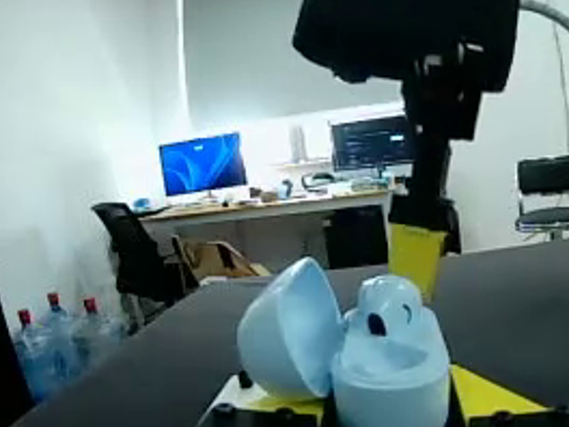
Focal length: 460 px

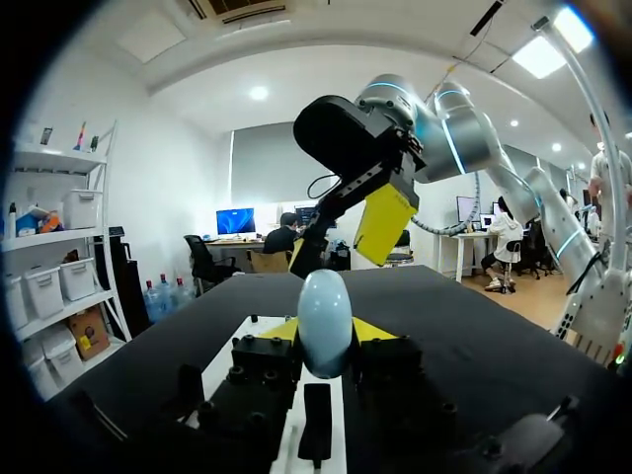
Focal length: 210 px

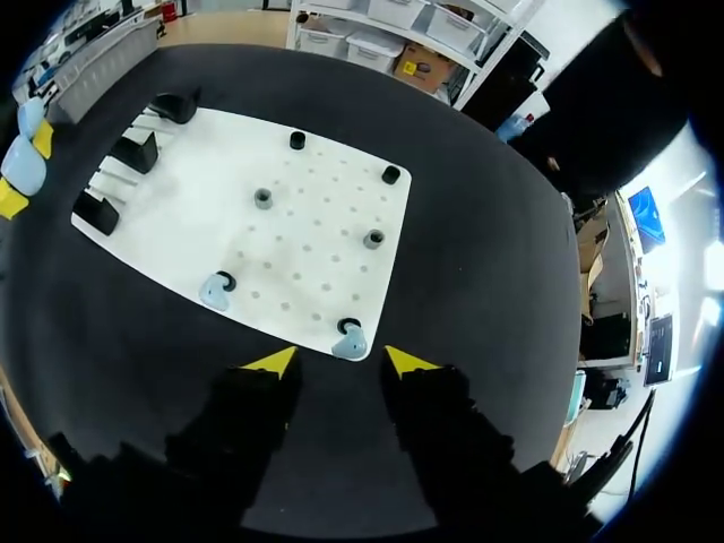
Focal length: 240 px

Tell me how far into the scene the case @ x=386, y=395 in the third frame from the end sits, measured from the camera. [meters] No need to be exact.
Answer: 0.1m
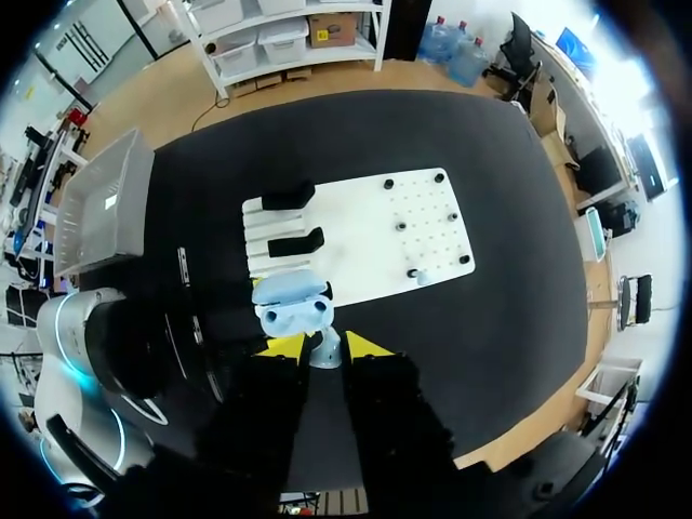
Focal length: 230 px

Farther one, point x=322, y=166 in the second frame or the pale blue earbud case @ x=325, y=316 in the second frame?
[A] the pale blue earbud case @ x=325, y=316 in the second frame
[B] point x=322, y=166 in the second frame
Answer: B
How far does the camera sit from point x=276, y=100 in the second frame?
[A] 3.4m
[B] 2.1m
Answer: B
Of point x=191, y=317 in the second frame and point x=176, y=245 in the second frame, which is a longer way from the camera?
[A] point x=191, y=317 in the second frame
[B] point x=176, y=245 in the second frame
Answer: B
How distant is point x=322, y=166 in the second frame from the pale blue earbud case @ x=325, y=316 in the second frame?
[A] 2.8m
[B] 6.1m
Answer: A
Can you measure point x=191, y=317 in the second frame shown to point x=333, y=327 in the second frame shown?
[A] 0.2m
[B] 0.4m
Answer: B
